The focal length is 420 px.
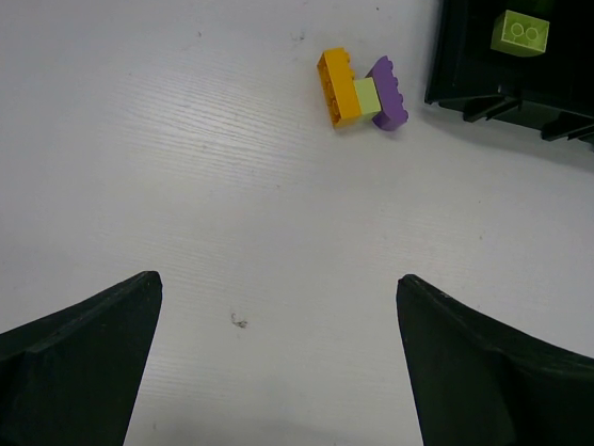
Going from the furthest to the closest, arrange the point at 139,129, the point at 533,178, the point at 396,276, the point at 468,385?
the point at 533,178 → the point at 396,276 → the point at 139,129 → the point at 468,385

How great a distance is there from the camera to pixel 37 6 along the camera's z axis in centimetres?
36.6

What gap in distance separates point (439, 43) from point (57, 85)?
1.141 feet

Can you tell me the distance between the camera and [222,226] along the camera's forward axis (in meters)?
0.380

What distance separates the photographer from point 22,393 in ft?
0.239

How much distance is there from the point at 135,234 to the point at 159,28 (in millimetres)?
189

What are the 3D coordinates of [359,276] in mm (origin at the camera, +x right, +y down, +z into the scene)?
(60, 51, 396)

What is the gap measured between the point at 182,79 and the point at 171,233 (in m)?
0.141

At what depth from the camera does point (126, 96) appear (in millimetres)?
373

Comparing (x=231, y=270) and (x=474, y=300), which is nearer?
(x=231, y=270)

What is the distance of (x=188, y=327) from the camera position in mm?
370

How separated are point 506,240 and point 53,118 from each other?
0.443 meters

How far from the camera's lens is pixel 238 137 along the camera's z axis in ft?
1.268

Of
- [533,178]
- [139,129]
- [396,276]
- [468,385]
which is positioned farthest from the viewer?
[533,178]

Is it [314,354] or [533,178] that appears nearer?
[314,354]

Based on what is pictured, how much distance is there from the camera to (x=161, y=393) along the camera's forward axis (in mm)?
363

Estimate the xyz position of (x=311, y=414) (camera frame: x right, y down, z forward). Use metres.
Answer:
(0.014, 0.178, 0.382)

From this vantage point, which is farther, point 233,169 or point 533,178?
point 533,178

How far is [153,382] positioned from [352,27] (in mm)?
381

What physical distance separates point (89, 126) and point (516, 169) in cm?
41.5

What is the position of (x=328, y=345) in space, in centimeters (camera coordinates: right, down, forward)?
(3.0, 11.5, 38.8)

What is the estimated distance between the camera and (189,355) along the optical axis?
368mm

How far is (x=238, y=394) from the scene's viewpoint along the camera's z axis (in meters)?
0.373
